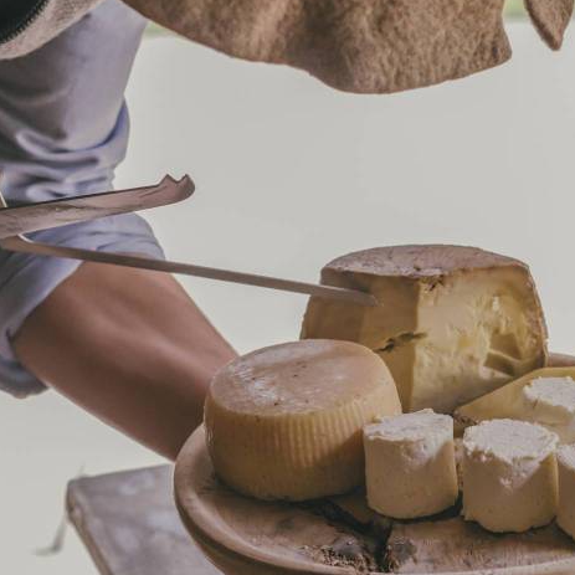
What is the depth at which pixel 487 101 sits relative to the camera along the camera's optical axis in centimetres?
434

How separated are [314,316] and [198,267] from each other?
0.17 meters

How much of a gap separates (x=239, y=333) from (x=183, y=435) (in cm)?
179

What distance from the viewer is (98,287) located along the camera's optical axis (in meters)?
1.25

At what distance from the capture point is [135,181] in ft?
12.0

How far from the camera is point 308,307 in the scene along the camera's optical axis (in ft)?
3.61

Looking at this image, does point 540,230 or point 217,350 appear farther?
point 540,230

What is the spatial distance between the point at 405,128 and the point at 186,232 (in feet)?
3.35

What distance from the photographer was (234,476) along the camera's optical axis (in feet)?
3.11

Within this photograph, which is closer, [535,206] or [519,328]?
[519,328]

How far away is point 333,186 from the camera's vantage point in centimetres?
375

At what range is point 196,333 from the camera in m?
1.24

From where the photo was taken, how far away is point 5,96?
1.22m

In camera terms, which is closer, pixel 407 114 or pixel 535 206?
pixel 535 206

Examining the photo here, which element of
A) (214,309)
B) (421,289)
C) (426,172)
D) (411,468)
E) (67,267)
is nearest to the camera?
(411,468)

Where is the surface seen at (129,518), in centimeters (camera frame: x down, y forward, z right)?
(23, 132, -16)

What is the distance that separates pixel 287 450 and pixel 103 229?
39 centimetres

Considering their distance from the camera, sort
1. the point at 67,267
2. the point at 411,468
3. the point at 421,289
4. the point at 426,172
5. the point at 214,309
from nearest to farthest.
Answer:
the point at 411,468 → the point at 421,289 → the point at 67,267 → the point at 214,309 → the point at 426,172

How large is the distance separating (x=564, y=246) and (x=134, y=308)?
230cm

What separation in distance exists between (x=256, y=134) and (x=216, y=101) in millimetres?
316

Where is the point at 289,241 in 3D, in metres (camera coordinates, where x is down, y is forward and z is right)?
(-0.12, 3.40, 0.01)

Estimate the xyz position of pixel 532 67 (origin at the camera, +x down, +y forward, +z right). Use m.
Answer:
(-0.80, 4.63, 0.89)

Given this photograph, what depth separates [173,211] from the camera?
3.62m
